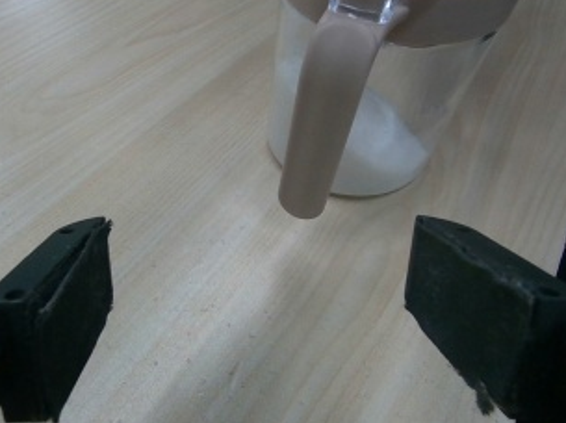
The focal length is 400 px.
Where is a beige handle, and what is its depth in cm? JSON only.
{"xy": [347, 39], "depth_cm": 10.6}
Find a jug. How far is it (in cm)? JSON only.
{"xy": [414, 28], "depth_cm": 11.7}
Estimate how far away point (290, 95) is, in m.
0.17
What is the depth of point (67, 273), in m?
0.08
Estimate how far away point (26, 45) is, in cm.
26.7
